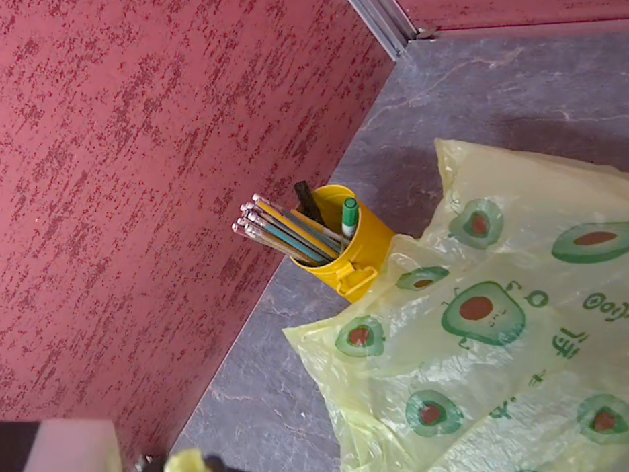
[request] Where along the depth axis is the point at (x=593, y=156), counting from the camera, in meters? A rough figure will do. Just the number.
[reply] 0.51
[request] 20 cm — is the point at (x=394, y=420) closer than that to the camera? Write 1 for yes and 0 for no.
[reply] 0
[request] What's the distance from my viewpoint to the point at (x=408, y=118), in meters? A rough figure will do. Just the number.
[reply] 0.66
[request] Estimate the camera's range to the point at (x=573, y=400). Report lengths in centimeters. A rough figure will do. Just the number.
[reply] 41
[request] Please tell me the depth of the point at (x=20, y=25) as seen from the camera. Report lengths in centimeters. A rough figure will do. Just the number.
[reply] 41
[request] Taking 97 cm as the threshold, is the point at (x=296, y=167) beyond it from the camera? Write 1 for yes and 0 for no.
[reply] 0
